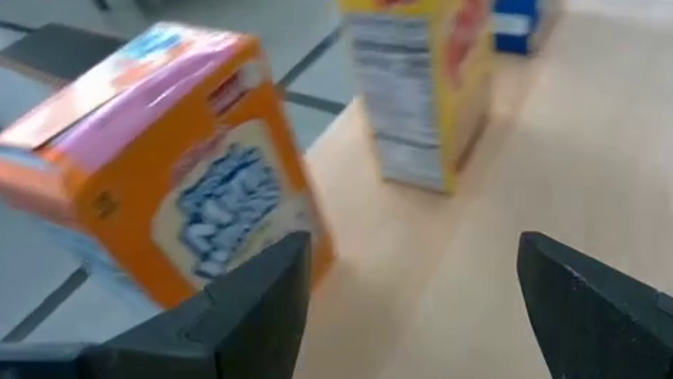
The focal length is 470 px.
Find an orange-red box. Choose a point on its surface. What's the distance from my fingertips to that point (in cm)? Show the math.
Where the fingertips would meet: pixel (422, 254), depth ≈ 11.0 cm
Orange-red box: pixel (175, 170), depth ≈ 12.6 cm
Ahead = object depth − fingertip depth = 12.6 − 11.0 = 1.6 cm
Right of the fingertips ≈ -6.5 cm
Down from the fingertips ≈ -2.0 cm
Straight-line distance = √(ahead² + right² + down²) = √(1.6² + (-6.5)² + (-2.0)²) = 7.0 cm
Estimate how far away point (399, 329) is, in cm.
19.3
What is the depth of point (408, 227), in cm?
22.9
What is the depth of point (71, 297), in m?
1.515
